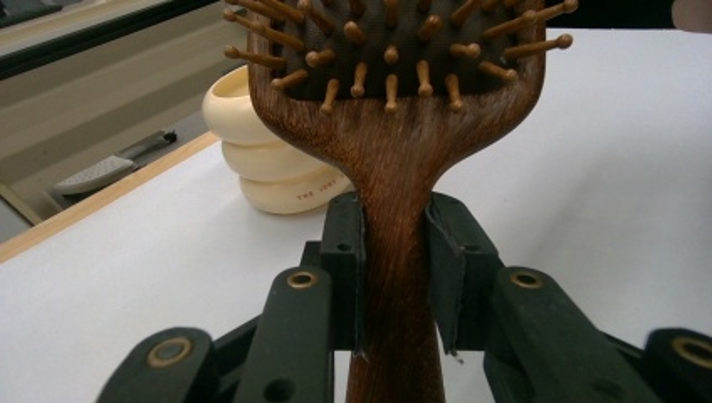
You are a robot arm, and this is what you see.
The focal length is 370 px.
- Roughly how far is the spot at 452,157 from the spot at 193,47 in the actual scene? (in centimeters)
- Roughly 149.3 centimeters in a straight line.
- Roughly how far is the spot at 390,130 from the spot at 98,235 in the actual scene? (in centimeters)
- Roughly 35.4 centimeters in a straight line.
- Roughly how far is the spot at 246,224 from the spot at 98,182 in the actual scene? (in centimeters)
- Roughly 173.2 centimeters in a straight line.
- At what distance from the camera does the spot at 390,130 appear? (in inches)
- Its depth is about 3.3 inches.
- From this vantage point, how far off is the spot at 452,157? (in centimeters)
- Its depth is about 8.6 centimeters.
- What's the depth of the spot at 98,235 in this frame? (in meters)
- The camera is 0.334 meters from the spot at 98,235.
